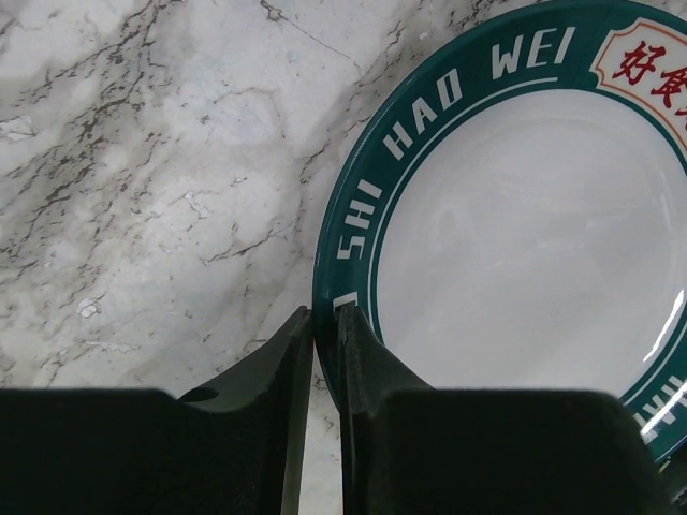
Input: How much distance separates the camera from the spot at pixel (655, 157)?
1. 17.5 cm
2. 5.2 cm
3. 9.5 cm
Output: 1
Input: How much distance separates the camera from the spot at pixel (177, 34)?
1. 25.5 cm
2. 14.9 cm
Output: 2
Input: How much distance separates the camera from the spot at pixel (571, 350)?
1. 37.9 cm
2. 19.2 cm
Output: 2
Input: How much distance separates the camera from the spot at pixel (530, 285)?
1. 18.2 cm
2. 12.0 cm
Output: 1
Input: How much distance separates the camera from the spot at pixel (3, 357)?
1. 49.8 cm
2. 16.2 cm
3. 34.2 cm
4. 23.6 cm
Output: 2
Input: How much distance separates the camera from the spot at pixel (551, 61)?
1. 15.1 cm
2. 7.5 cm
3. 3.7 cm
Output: 1
